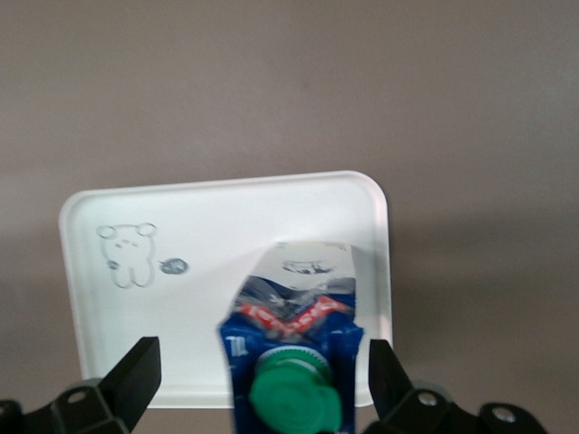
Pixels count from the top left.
* **further back: the point at x=104, y=103 or the carton @ x=294, y=351:** The point at x=104, y=103.
* **the point at x=15, y=313 / the carton @ x=294, y=351 distance:** 37.8 centimetres.
* **viewer distance to the point at x=15, y=313:** 37.4 centimetres.
* **camera-to-point at x=449, y=260 distance:** 31.7 centimetres.
* **range to the point at x=556, y=164:** 29.8 centimetres.
* **the point at x=235, y=200 depth from viewpoint:** 33.0 centimetres.
